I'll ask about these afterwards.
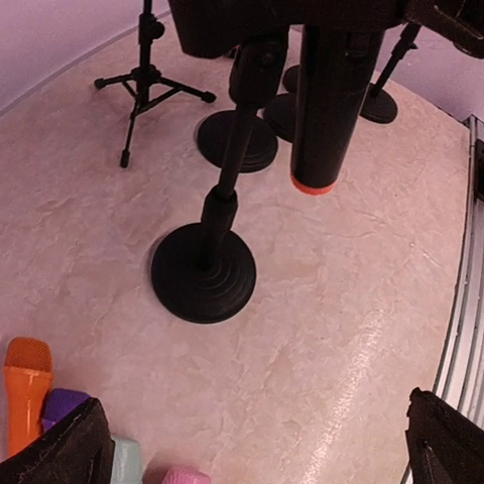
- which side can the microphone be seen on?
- Right
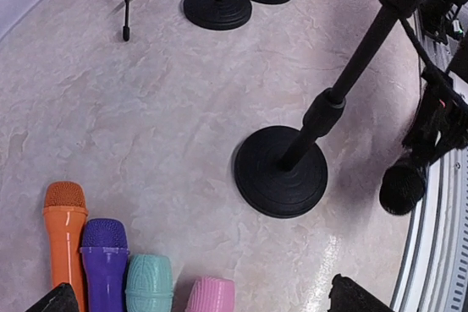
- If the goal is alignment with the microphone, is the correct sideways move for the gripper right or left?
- Left
